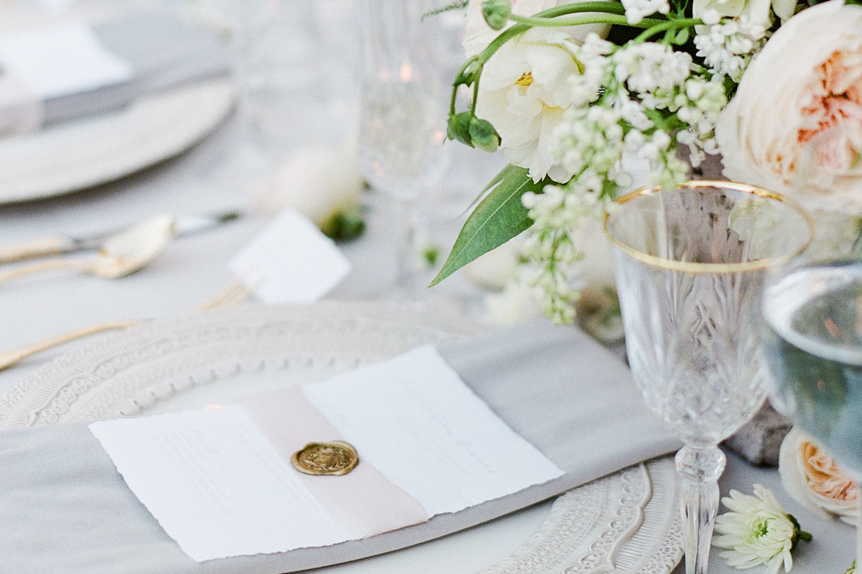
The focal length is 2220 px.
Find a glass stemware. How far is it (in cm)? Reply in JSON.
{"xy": [700, 382], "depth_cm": 93.4}
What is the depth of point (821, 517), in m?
1.05
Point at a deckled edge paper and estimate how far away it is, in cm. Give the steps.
Location: (294, 509)
Opposite edges: (125, 482), (533, 447)
Size in the image = √((533 - 125)² + (482 - 447)²) = 409 px
Physical size ≈ 19.5 cm
Depth = focal length · physical size / size in the image = 2220 · 19.5 / 409 = 105.8 cm
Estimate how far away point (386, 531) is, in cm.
101.0
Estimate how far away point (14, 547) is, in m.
0.99
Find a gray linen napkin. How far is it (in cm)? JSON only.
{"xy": [116, 542], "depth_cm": 99.5}
